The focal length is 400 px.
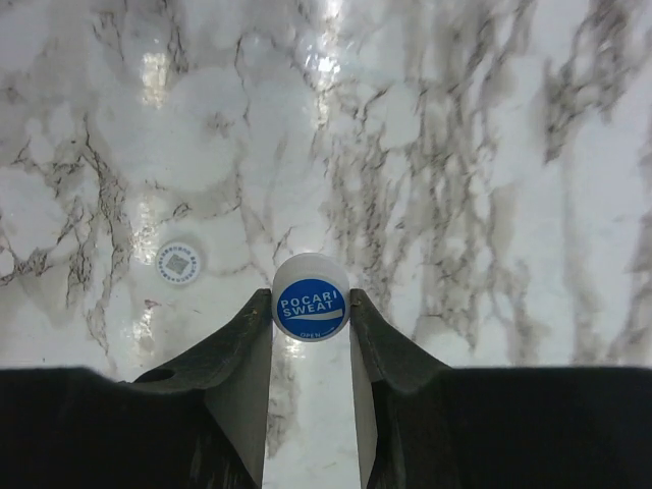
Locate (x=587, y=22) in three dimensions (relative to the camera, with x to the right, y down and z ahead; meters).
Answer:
(0.181, -0.156, 0.276)

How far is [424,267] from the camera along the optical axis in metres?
0.30

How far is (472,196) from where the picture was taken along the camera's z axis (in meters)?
0.29

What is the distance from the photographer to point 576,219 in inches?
12.12

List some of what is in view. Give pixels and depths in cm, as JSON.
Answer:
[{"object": "whitish cap", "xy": [180, 263], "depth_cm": 27.1}]

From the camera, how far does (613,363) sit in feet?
1.13

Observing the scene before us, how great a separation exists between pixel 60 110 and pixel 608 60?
1.218ft

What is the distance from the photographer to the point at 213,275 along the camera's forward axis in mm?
276

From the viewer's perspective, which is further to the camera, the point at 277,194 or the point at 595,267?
the point at 595,267

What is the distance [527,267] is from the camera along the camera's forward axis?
31.0 centimetres

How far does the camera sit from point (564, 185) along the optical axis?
0.986 ft

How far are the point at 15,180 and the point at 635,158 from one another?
435 mm

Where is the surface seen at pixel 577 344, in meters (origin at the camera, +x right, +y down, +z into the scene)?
(0.209, 0.083, 0.333)

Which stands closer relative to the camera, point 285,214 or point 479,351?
point 285,214

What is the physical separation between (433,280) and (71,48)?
0.921 ft

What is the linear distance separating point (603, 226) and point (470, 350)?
14.4cm

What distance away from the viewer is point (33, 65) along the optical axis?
23.4 cm

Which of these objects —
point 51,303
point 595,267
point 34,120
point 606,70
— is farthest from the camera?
point 595,267
